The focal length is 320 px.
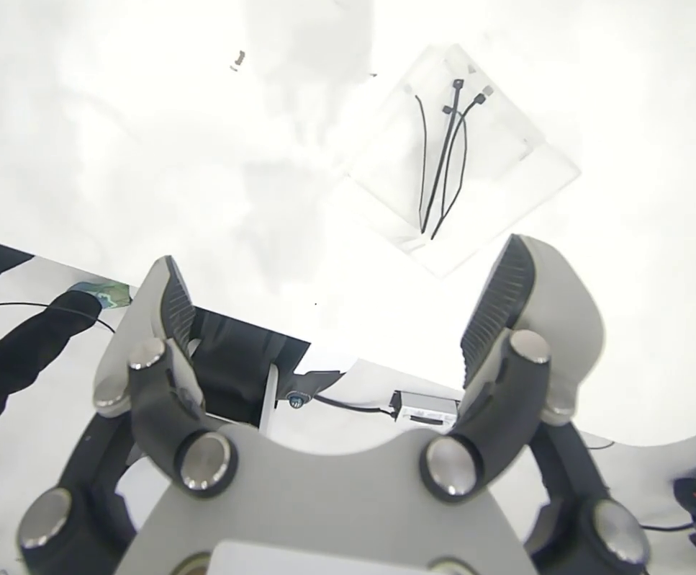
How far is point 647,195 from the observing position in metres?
0.204

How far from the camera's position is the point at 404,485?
0.063 meters

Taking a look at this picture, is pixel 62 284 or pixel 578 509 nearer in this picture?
pixel 578 509

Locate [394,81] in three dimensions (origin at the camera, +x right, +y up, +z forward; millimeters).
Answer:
(26, 116, 164)

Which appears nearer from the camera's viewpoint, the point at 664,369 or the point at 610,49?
the point at 610,49

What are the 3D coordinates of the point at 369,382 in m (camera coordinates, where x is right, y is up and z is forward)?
(0.088, -0.392, 1.487)

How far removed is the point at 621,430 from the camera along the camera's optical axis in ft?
1.228

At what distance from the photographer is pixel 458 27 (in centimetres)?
14.7

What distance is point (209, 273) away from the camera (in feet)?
0.865

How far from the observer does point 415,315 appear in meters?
0.283

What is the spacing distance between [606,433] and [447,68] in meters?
0.404

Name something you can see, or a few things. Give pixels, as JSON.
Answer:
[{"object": "clear tray", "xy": [516, 149]}]

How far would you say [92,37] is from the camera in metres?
0.154

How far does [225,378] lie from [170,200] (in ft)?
2.013

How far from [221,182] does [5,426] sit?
2.667 m

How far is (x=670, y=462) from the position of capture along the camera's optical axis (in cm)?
176.0

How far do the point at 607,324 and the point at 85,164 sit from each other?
415 millimetres

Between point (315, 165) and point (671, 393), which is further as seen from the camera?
point (671, 393)
